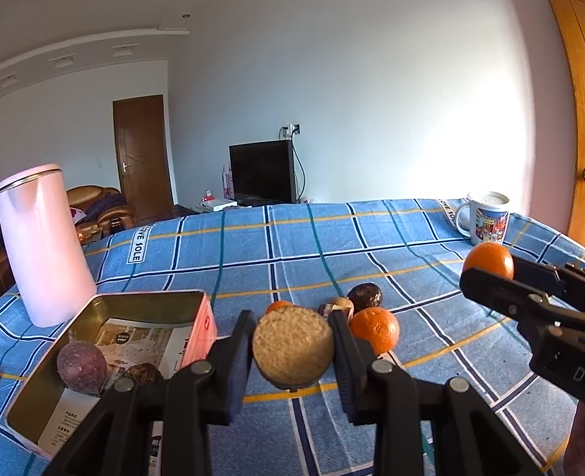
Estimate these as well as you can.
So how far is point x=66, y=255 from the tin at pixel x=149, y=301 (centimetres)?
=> Best guess: 17.1 cm.
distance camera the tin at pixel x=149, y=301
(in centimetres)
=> Estimated at 24.7 cm.
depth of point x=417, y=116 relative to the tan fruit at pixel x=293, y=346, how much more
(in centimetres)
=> Point x=417, y=116 is 101.2 cm farther back.
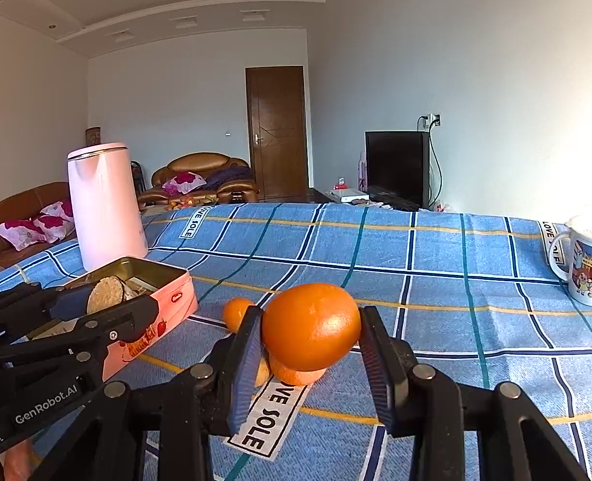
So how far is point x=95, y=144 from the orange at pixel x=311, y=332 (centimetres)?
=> Best guess: 498.1 cm.
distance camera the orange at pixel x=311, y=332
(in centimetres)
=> Estimated at 10.1 cm.
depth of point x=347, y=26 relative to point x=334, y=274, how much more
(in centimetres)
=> Point x=347, y=26 is 204.6 cm farther back.
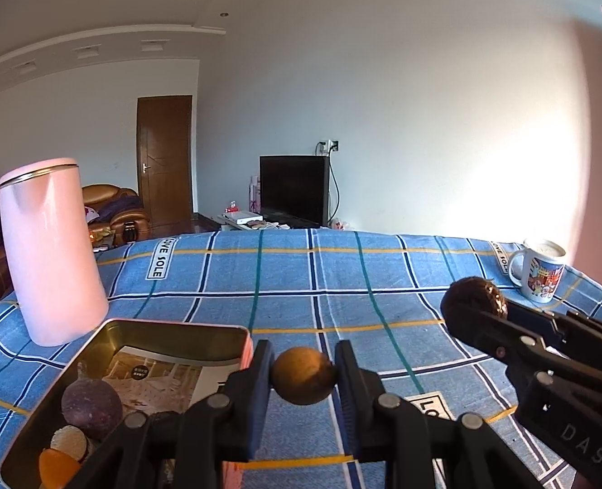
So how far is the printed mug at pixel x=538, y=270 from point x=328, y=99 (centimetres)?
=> Best guess: 171.4 cm.
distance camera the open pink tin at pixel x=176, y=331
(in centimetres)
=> Estimated at 22.3 cm.
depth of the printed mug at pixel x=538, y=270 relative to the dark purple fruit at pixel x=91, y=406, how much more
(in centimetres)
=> The printed mug at pixel x=538, y=270 is 22.3 cm farther back.
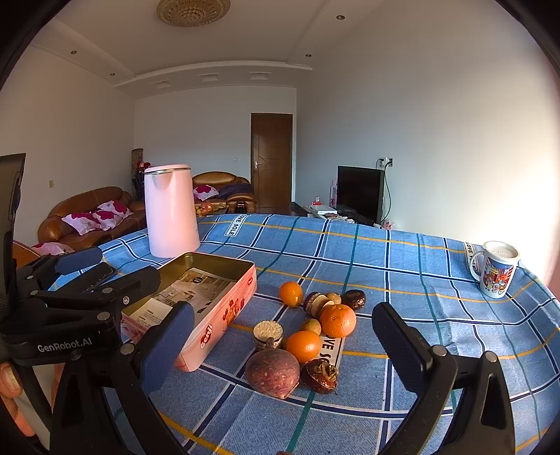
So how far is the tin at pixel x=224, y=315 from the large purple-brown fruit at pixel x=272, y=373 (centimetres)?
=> Best guess: 11.7 cm.
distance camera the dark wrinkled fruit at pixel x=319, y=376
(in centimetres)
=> Estimated at 16.4 cm.
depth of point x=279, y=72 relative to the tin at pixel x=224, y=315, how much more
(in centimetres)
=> Point x=279, y=72 is 285.5 cm farther back.
